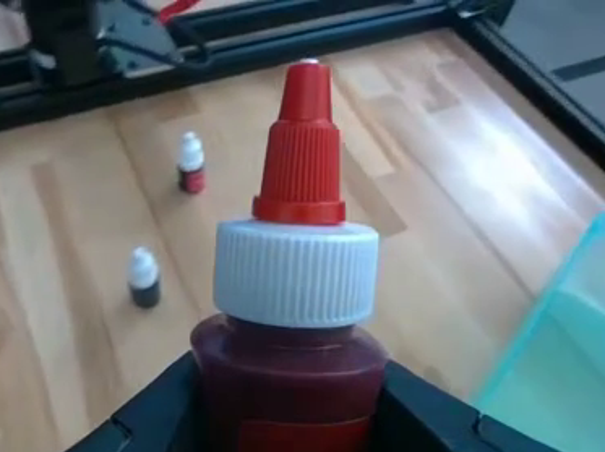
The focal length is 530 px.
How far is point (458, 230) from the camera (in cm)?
38.1
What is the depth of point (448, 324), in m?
0.339
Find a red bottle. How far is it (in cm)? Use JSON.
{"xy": [291, 363], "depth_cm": 8.3}
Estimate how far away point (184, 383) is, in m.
0.089
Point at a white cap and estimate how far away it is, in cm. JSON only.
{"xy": [297, 269], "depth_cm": 8.1}
